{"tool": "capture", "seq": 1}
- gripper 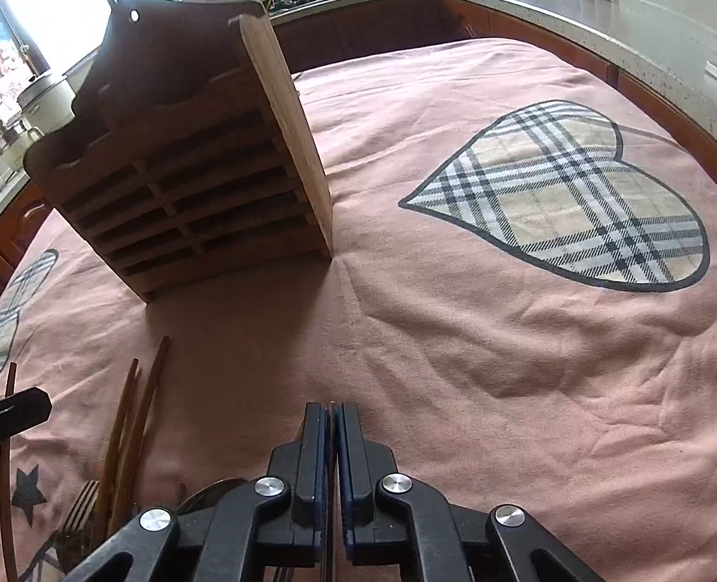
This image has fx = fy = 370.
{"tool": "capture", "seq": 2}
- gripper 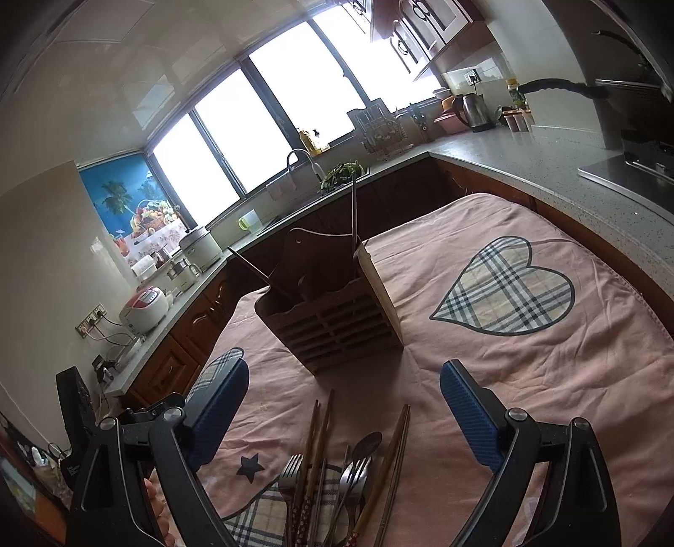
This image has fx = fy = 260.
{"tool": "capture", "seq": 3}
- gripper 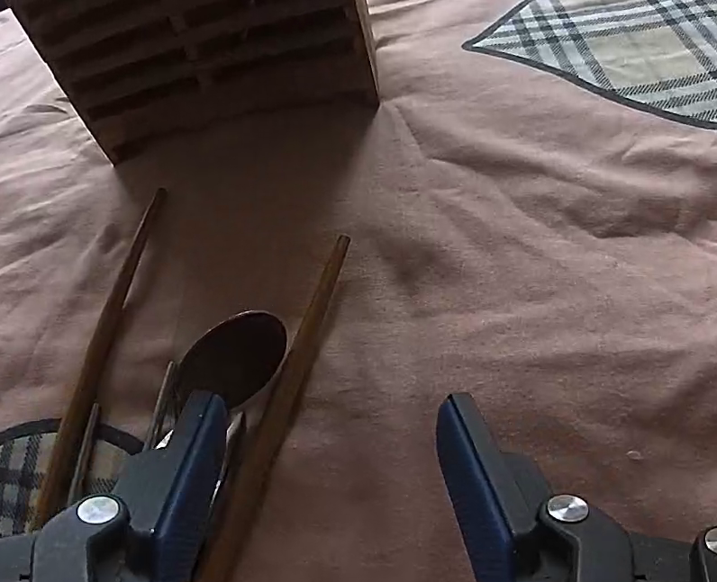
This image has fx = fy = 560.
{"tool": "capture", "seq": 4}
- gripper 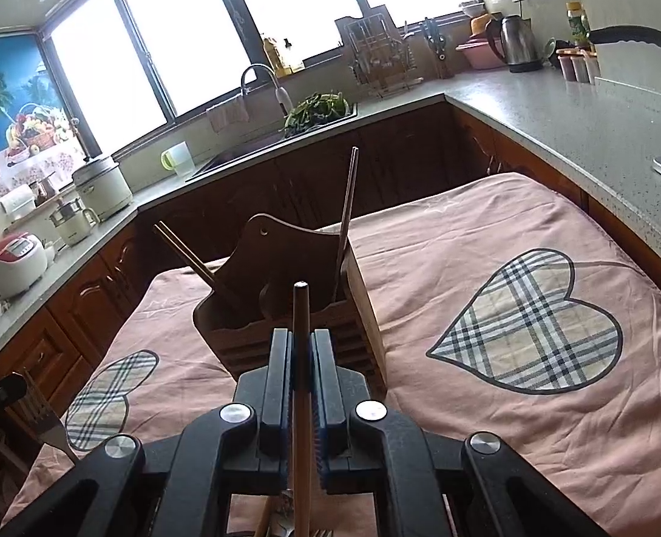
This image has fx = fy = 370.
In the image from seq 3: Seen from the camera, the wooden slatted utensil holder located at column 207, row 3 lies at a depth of 19.7 centimetres.
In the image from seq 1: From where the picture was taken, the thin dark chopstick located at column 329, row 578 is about 10.2 centimetres away.
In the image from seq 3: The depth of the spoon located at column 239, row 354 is 15.1 centimetres.
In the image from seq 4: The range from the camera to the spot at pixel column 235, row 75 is 195.0 centimetres.
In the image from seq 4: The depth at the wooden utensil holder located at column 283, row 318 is 31.5 centimetres.
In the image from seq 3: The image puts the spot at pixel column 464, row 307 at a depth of 16.3 centimetres.
